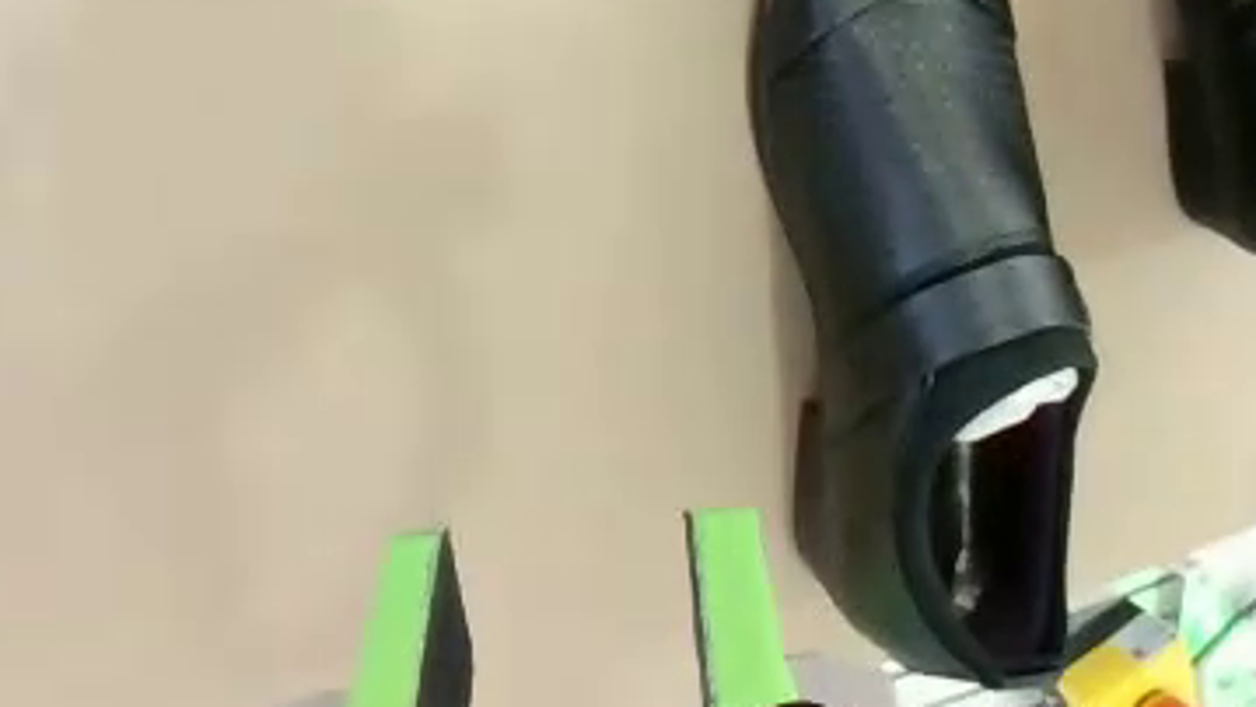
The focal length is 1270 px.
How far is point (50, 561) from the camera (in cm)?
35.5
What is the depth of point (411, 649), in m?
0.119
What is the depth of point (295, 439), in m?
0.369
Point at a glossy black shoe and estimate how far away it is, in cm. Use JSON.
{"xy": [890, 103], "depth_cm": 34.2}
